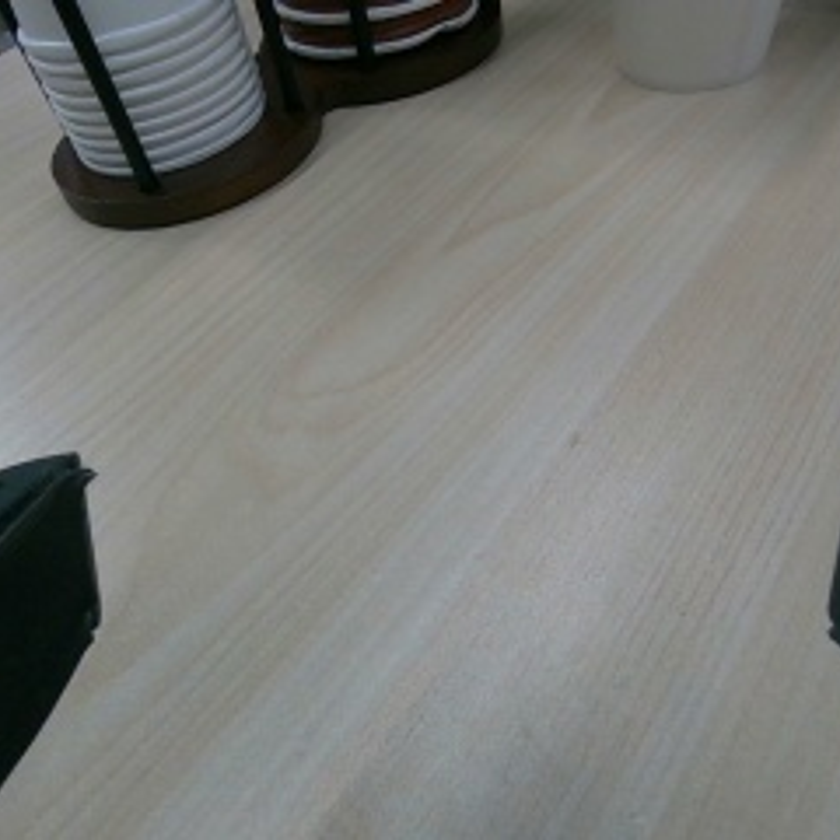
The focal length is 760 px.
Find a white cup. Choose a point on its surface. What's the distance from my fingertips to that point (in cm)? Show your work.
Where the fingertips would meet: pixel (467, 471), depth ≈ 11.4 cm
White cup: pixel (687, 43), depth ≈ 26.4 cm
Ahead = object depth − fingertip depth = 26.4 − 11.4 = 15.0 cm
Right of the fingertips ≈ 9.0 cm
Down from the fingertips ≈ -13.9 cm
Distance = √(ahead² + right² + down²) = √(15.0² + 9.0² + (-13.9)²) = 22.3 cm
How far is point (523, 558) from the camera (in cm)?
16.1
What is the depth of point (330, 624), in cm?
15.8
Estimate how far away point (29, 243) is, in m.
0.28
